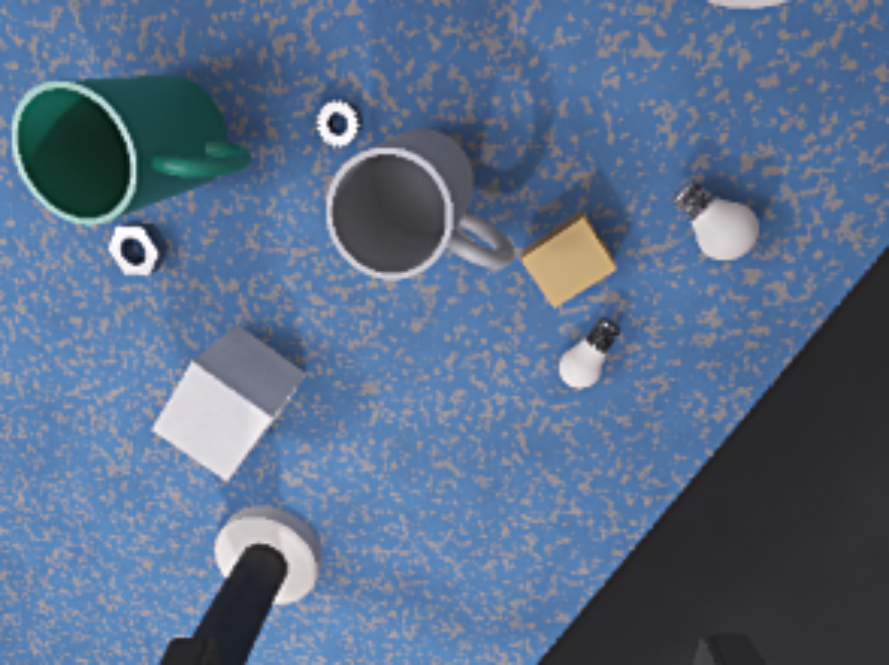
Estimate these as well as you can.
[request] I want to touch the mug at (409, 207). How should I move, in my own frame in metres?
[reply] Left by 0.005 m; up by 0.003 m; forward by 0.358 m.
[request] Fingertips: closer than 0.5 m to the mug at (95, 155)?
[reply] Yes.
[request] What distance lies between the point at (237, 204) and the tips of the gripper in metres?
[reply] About 0.404 m.
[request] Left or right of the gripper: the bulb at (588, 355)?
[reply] Right.
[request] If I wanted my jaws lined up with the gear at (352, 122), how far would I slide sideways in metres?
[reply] Left by 0.040 m.
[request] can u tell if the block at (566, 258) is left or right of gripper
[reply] Right.
